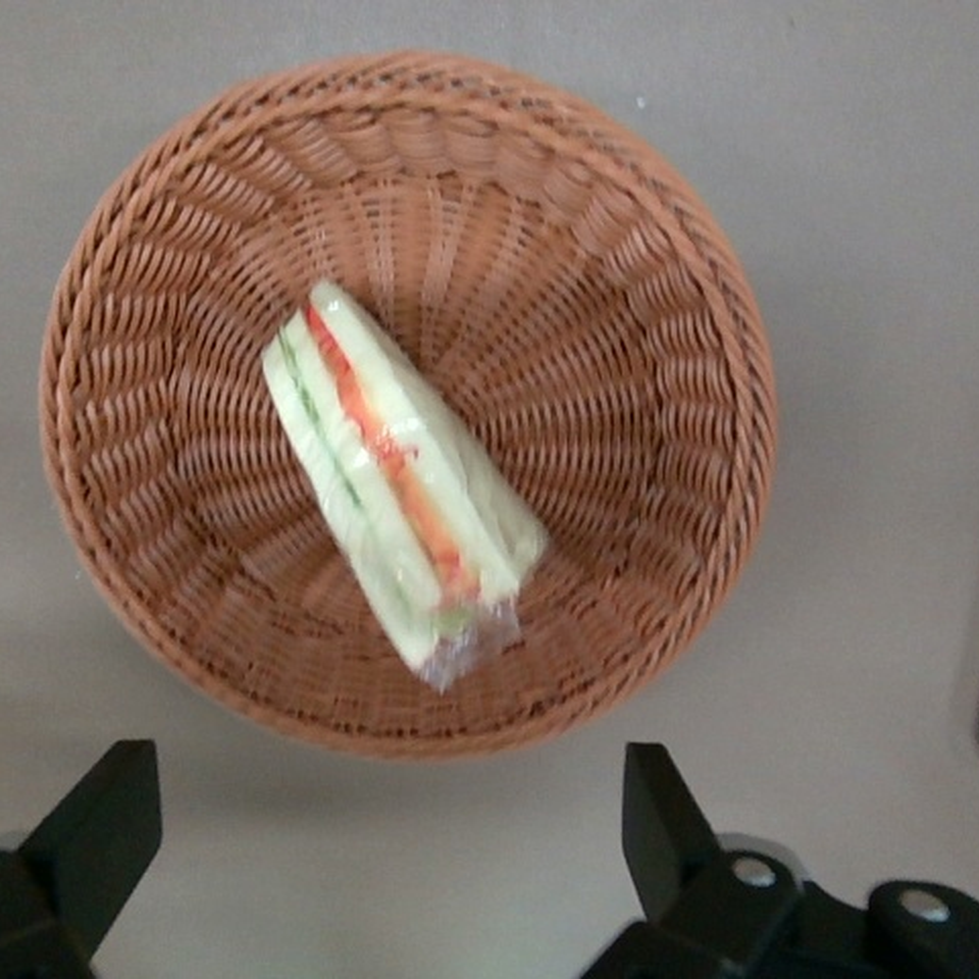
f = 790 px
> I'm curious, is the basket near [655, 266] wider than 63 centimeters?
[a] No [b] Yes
[a] No
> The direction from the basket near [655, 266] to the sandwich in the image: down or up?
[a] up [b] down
[b] down
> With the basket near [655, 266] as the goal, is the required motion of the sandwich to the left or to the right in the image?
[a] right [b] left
[a] right
